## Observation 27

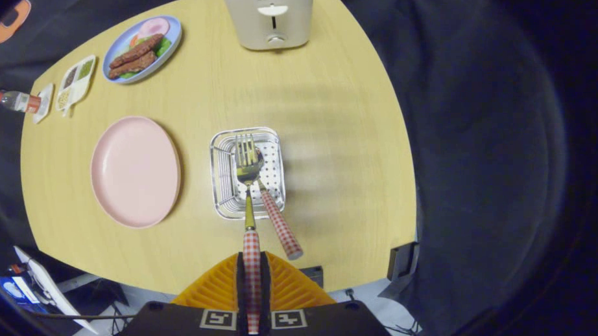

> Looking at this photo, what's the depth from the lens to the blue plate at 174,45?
Close to 28.1 cm.
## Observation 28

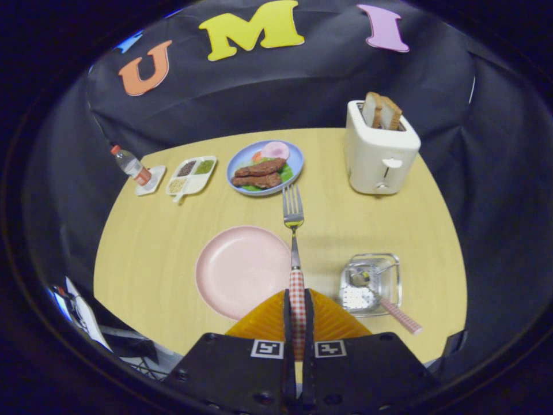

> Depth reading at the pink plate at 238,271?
Roughly 33.3 cm from the viewpoint.
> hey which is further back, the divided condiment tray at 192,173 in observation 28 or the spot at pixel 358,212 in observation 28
The farther one is the divided condiment tray at 192,173 in observation 28.
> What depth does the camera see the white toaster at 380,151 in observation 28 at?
About 27.4 cm from the camera.
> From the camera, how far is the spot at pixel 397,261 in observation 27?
Estimated at 29.2 cm.
